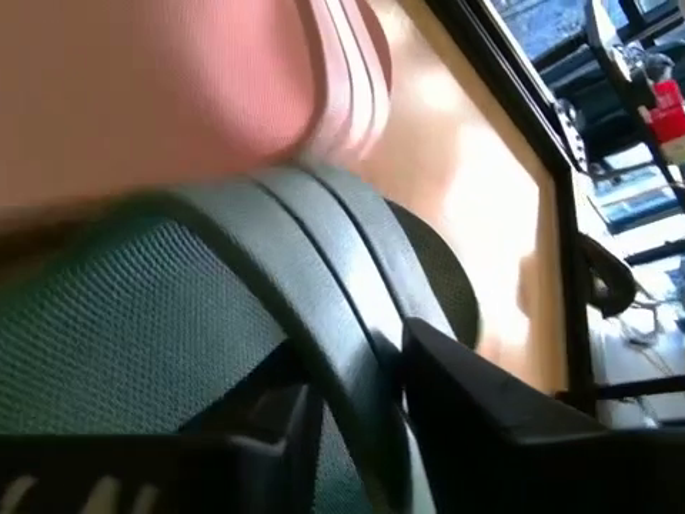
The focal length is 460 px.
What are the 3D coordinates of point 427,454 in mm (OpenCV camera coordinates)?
(16, 37, 88)

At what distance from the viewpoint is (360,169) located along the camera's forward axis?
23.5 centimetres

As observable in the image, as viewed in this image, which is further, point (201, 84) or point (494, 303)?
point (494, 303)

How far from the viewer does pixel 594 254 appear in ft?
1.32

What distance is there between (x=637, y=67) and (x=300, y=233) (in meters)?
2.30

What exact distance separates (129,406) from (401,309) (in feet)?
0.22

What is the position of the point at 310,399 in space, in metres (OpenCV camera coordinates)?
(-0.005, 0.023, 0.075)

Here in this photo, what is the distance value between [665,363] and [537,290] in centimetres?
404.1

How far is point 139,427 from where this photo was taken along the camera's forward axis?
10.2 cm

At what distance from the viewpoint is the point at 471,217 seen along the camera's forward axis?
31.2cm

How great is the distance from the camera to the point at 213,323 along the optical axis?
118 millimetres

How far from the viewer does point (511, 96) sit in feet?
1.42

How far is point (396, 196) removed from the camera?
25.2cm

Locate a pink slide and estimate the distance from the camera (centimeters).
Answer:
(144, 86), 15.0 centimeters

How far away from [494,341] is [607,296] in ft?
0.62

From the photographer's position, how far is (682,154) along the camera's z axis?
2.09 metres

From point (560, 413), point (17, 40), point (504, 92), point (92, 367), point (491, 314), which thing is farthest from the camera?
point (504, 92)
